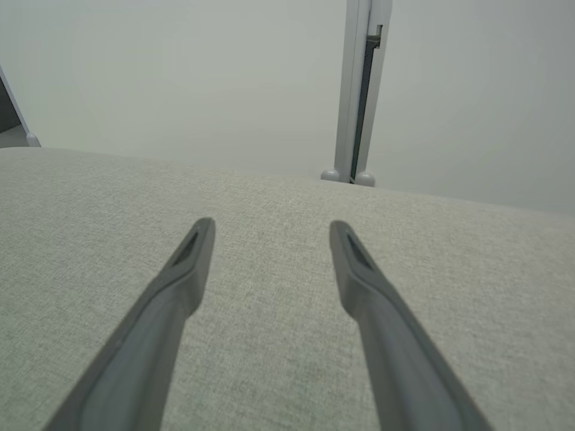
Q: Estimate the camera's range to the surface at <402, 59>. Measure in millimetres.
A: 464
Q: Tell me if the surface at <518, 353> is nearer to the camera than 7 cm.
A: No
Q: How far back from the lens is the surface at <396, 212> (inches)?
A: 10.4
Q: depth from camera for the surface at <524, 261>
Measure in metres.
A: 0.207
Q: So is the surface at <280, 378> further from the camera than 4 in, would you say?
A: Yes
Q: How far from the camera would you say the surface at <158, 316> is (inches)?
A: 2.6
